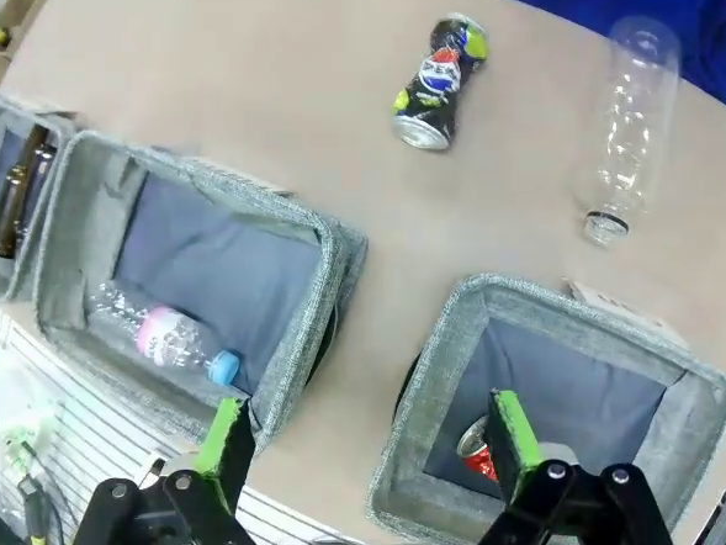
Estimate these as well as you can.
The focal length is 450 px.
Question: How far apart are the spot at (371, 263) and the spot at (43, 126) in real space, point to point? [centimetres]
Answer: 42.5 cm

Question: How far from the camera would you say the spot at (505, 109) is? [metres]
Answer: 0.402 m

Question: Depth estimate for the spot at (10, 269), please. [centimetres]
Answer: 48.1 cm

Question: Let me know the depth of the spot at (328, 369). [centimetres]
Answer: 41.3 cm

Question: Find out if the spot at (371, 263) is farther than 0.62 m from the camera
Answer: no

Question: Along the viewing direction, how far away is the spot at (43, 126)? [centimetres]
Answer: 41.6 cm

